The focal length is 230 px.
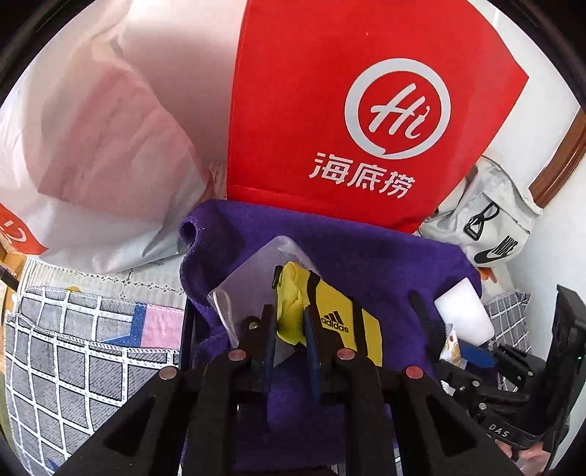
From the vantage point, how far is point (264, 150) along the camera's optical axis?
15.4 cm

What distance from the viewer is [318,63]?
3.75 inches

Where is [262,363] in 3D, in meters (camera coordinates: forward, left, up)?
(0.075, 0.010, -0.040)

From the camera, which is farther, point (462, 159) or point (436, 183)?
point (436, 183)

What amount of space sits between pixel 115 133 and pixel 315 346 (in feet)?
0.475

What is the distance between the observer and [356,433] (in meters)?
0.043

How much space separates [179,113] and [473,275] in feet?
1.388

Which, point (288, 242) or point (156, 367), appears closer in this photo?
point (156, 367)

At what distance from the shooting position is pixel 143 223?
0.446ft

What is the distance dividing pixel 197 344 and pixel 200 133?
0.222m

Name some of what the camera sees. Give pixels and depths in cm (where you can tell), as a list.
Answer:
- purple towel (366, 263): 23.2 cm
- white plastic bag (91, 147)
- red paper bag (348, 109): 12.2 cm
- checked bedspread (73, 359)
- clear pouch (252, 282)

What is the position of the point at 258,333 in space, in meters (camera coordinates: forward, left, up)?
(0.094, 0.014, -0.034)

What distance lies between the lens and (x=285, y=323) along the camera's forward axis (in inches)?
4.83

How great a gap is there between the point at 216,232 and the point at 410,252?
0.697 feet

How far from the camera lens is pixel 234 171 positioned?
0.172m

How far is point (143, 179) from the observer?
0.377 ft

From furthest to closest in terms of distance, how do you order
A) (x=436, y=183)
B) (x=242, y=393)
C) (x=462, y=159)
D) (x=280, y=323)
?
(x=436, y=183) > (x=462, y=159) > (x=280, y=323) > (x=242, y=393)

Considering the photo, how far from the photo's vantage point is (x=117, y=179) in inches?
3.72
